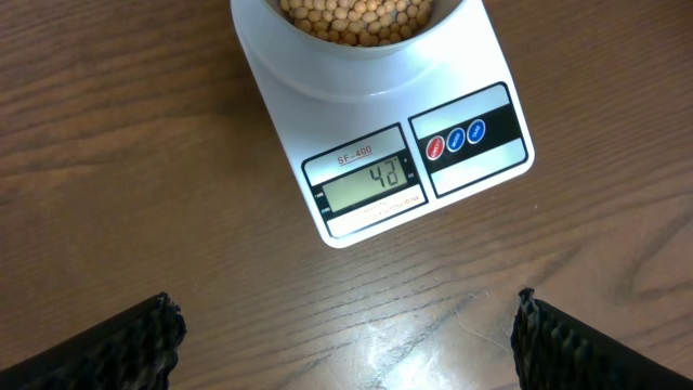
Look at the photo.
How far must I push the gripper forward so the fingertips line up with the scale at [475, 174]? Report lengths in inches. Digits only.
5.6
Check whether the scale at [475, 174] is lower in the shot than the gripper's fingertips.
no
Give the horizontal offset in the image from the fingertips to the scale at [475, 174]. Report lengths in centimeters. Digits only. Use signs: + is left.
-8.3
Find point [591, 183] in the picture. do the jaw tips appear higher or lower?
lower
